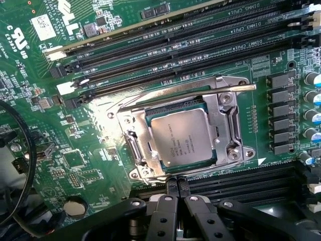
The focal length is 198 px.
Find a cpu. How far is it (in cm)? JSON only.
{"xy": [181, 137], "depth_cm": 14.1}
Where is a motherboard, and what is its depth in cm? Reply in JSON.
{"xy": [75, 125], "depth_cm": 15.1}
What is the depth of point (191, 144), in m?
0.143
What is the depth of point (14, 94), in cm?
14.3
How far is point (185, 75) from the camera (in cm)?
12.9
